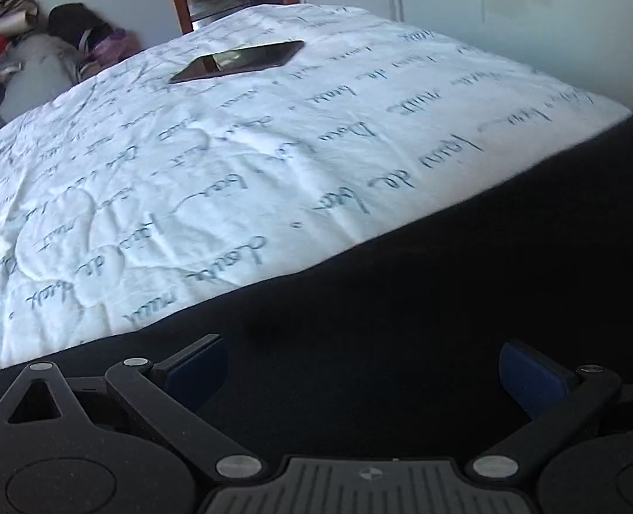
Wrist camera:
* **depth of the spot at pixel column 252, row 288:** 193 mm
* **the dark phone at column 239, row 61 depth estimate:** 455 mm
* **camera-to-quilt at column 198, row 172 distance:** 295 mm
